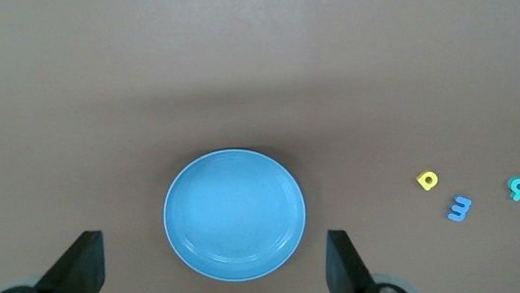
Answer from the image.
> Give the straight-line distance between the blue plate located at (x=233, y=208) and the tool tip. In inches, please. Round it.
Roughly 15 in.
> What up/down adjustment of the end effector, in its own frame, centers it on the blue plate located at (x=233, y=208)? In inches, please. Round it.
5 in down.
